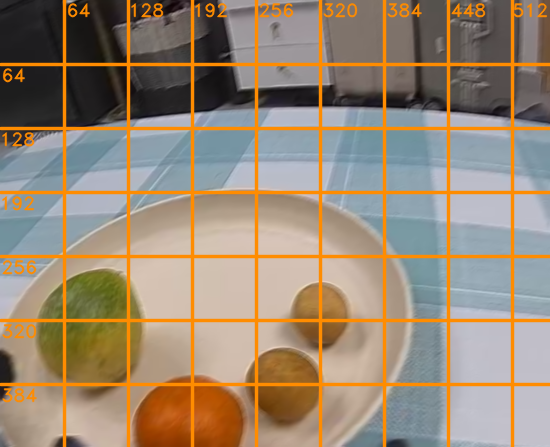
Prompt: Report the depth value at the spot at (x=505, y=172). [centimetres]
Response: 34.8 centimetres

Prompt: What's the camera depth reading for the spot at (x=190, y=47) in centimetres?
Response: 185.6 centimetres

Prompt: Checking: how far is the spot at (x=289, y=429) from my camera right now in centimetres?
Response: 17.8 centimetres

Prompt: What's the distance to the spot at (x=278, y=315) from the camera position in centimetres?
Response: 23.4 centimetres

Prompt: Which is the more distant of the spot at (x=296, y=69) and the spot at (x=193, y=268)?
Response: the spot at (x=296, y=69)

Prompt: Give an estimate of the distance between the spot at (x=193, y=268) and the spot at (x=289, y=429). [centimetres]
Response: 12.3 centimetres

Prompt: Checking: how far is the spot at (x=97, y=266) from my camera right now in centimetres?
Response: 26.8 centimetres

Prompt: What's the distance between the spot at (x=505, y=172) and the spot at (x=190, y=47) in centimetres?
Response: 173.8 centimetres

